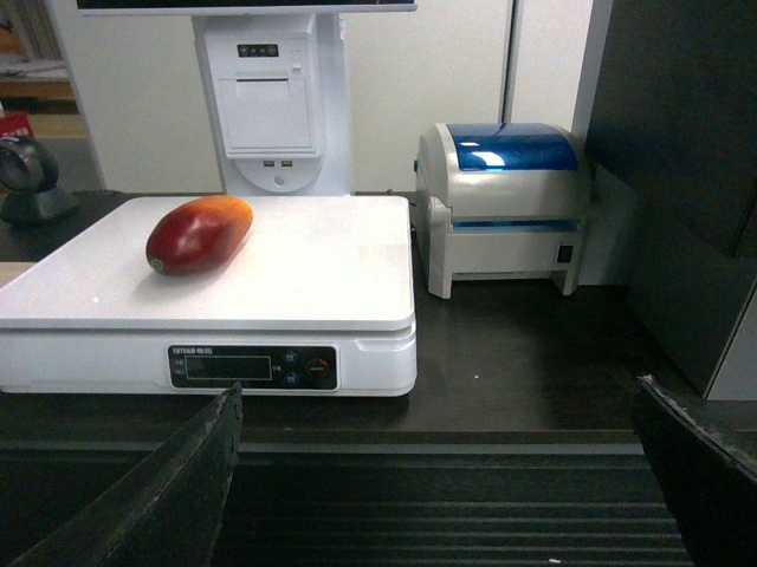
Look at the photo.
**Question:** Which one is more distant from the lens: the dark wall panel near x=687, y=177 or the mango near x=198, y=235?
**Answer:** The mango.

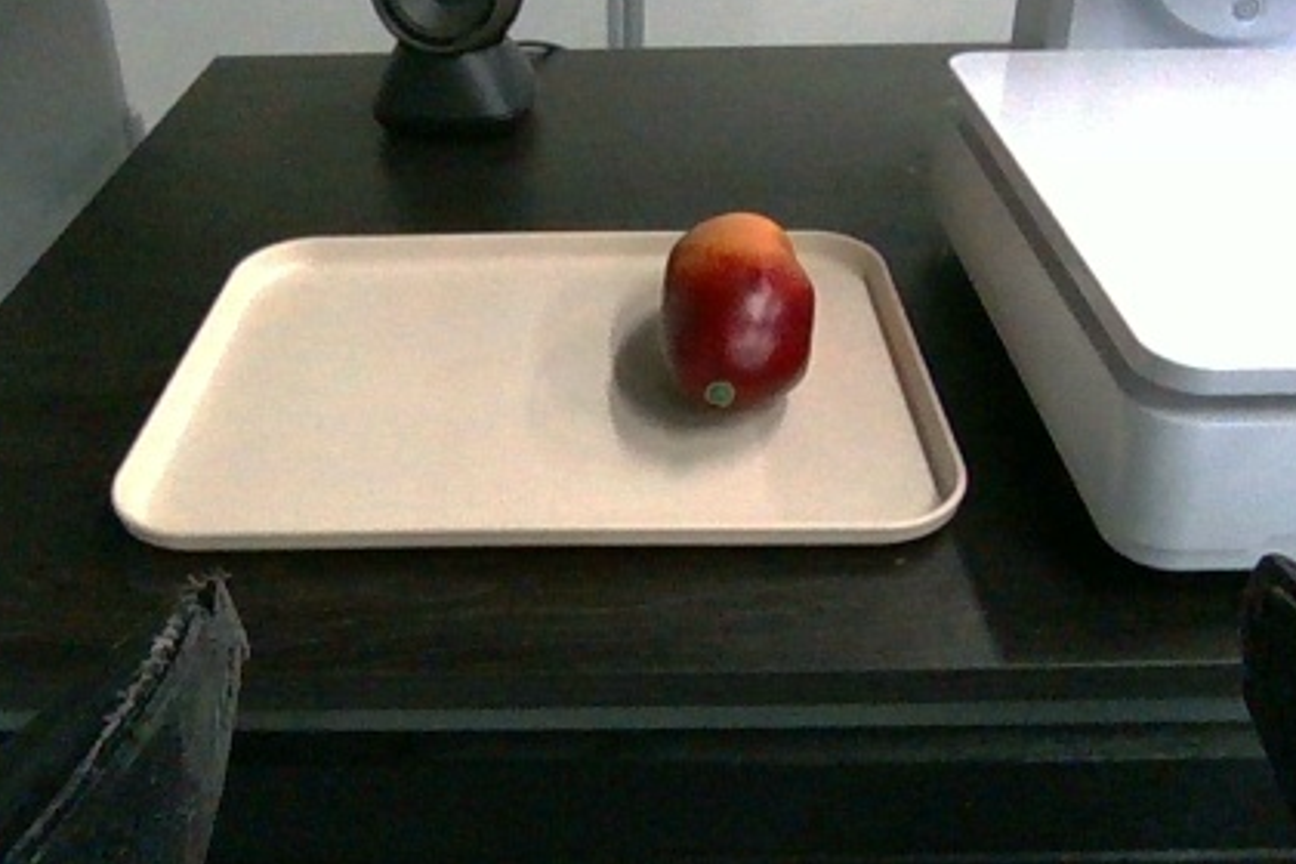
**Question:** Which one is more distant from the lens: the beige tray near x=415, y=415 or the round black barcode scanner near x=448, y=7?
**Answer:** The round black barcode scanner.

